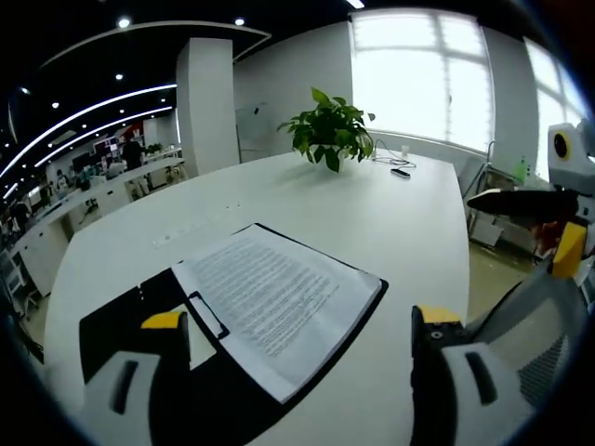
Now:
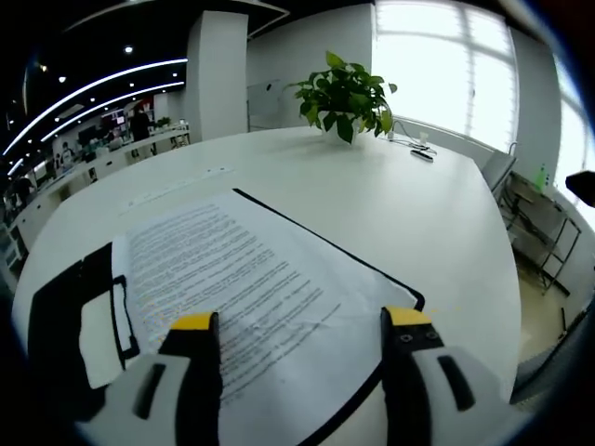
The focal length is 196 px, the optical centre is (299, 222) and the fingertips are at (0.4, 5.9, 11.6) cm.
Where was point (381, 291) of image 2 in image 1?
[363, 281]
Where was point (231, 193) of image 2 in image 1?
[255, 227]
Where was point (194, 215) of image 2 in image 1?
[237, 246]
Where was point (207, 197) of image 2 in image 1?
[238, 231]
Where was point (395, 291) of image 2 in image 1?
[372, 281]
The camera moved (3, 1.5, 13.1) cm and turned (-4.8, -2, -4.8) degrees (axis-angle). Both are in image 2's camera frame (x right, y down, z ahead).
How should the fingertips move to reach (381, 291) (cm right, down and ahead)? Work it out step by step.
In image 1: (363, 281)
Lens distortion: too large to triangulate
Depth by eye ~ 13.5 cm
Right of the camera ~ 6.3 cm
Down from the camera ~ 5.3 cm
Offset = (right, down, depth) - fingertips = (6.3, 5.3, 13.5) - (0.4, 5.9, 11.6) = (5.9, -0.6, 1.9) cm
Between the fingers? no
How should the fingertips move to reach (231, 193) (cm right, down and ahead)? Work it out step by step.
In image 1: (255, 227)
Lens distortion: too large to triangulate
Depth by eye ~ 29.1 cm
Right of the camera ~ -10.7 cm
Down from the camera ~ -4.5 cm
Offset = (right, down, depth) - fingertips = (-10.7, -4.5, 29.1) - (0.4, 5.9, 11.6) = (-11.1, -10.4, 17.5) cm
Between the fingers? no
